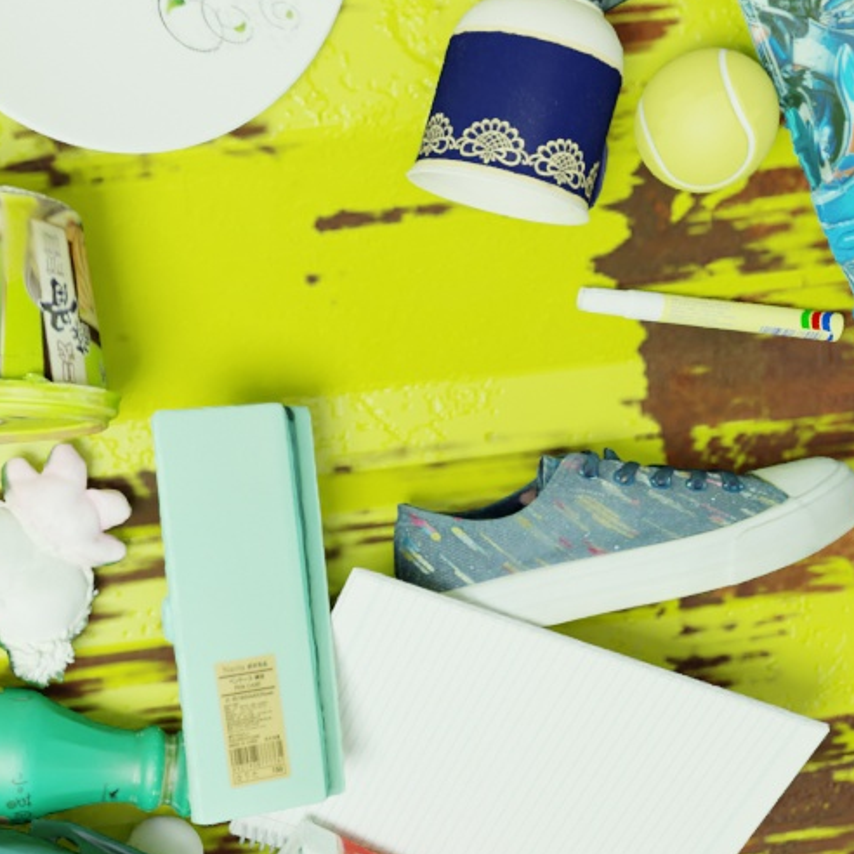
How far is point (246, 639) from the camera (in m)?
0.699
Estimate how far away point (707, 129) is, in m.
0.715
